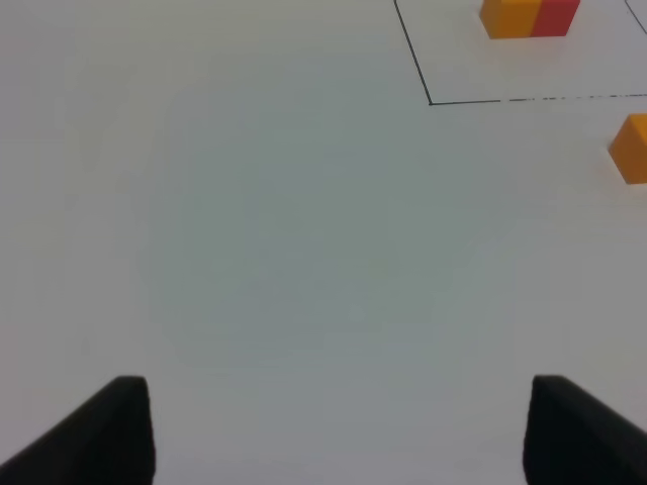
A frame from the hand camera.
Sideways, where's the orange cube at [628, 151] compared to the fingertips? -> 230 mm right
Depth estimate for the orange cube at [628, 151], please. -> 479 mm
